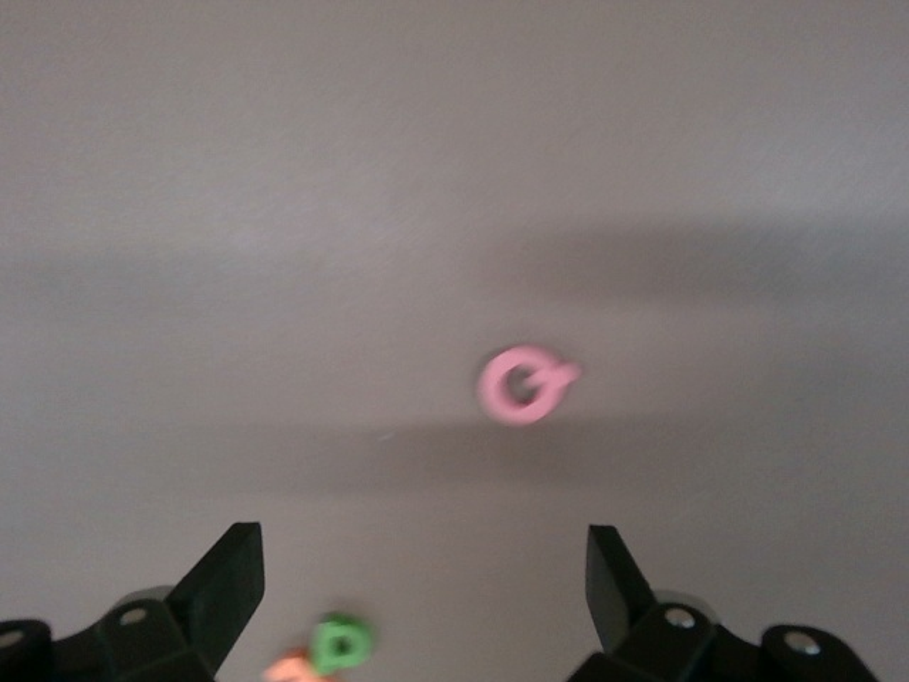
To get the green letter at (340,642) farther from the gripper, should someone slide it left or right in the camera image?
Answer: left
Suppose someone rolled the pink letter at (523,387) directly at the green letter at (340,642). Would it head toward the right or left of the photo?
Answer: left
